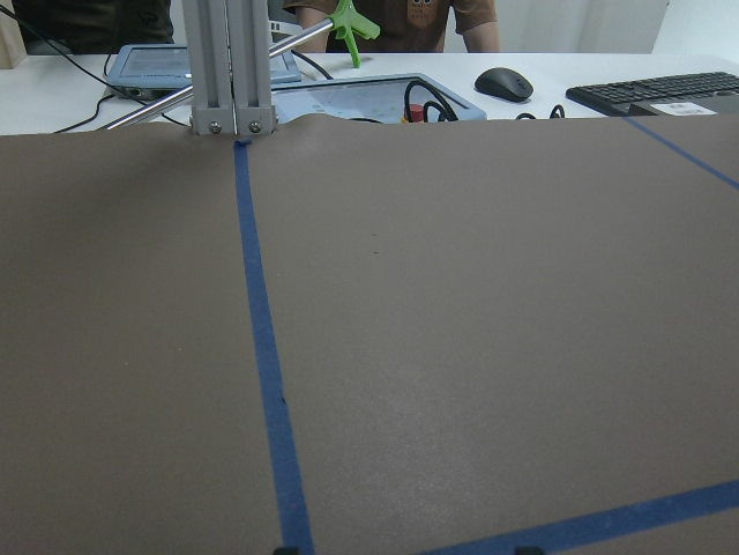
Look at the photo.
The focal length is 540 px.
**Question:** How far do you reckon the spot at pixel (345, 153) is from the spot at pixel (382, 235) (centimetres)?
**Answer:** about 13.0 cm

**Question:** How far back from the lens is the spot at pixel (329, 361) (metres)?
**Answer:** about 0.250 m

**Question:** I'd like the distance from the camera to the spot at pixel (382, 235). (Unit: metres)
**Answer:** about 0.344 m

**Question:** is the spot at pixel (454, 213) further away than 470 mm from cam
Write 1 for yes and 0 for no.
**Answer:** 0

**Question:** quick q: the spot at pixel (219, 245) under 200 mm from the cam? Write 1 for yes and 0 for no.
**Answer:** 0

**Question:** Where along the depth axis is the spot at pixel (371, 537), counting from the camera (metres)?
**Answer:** about 0.183 m

